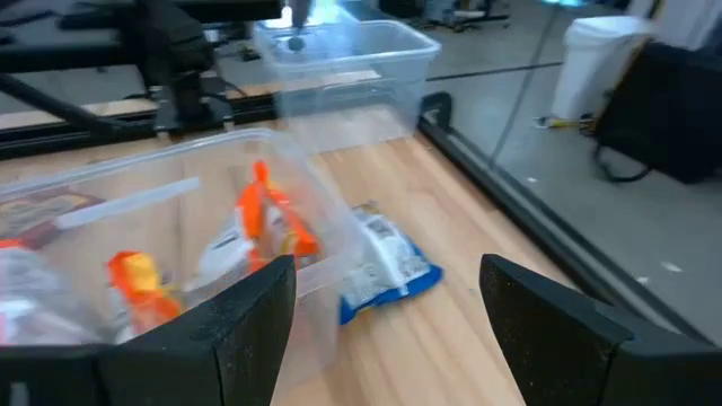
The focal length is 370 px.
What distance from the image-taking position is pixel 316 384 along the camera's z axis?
30.4 cm

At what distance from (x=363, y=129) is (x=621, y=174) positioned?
204.5 cm

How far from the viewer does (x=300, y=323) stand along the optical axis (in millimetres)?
259

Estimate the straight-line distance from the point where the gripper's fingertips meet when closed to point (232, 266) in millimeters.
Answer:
202

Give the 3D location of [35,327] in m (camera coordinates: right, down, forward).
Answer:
(-0.188, 0.072, 0.213)

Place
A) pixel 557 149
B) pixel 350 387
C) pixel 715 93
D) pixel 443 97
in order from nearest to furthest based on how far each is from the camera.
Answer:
pixel 350 387 < pixel 443 97 < pixel 715 93 < pixel 557 149

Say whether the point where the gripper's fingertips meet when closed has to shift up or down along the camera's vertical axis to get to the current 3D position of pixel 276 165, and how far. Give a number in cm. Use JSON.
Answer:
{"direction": "up", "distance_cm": 5.4}

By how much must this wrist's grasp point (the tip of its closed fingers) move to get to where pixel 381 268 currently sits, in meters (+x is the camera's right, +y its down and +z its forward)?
(0.014, 0.045, 0.259)

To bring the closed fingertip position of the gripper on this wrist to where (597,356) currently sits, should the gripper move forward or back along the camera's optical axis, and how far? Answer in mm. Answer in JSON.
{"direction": "back", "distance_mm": 47}

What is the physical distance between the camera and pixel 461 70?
3.342 meters

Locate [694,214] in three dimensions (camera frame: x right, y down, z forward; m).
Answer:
(1.653, 0.046, 1.781)

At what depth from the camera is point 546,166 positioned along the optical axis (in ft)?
6.954

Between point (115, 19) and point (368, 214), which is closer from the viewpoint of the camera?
point (368, 214)

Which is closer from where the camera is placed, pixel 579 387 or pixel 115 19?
pixel 579 387

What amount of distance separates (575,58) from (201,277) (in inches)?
108.79

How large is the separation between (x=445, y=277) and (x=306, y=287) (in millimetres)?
232

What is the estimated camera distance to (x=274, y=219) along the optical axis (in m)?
0.289

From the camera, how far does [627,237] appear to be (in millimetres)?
1659

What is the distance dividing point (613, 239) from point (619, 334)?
6.371 feet

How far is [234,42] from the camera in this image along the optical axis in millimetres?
3004

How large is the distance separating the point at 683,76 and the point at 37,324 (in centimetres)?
249.0

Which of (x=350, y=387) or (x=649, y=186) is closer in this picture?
(x=350, y=387)

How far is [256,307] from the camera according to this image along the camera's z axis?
73 millimetres

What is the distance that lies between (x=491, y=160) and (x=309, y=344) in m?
2.083

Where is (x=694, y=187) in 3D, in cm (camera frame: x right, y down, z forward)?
(181.5, -9.5, 195.6)

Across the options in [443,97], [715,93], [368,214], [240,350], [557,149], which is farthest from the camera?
[557,149]

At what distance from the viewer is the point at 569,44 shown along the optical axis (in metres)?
2.356
